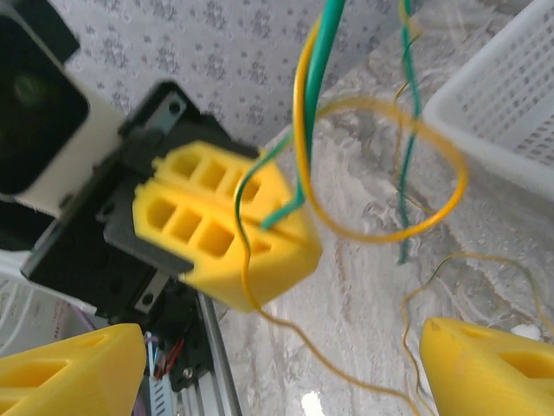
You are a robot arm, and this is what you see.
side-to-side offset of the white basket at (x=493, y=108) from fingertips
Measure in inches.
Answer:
right by 9.2
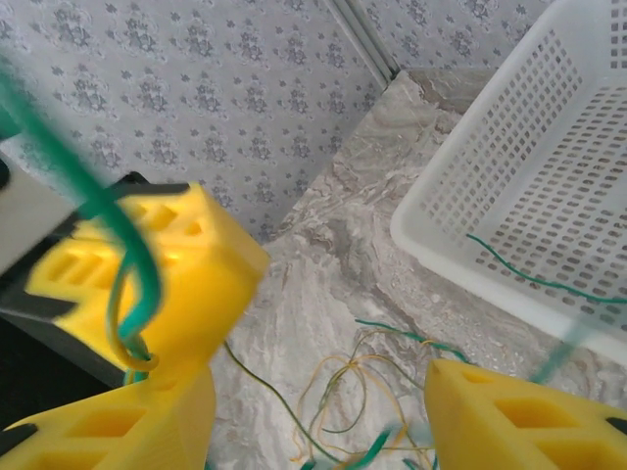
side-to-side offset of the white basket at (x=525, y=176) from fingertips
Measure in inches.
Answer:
right by 9.5
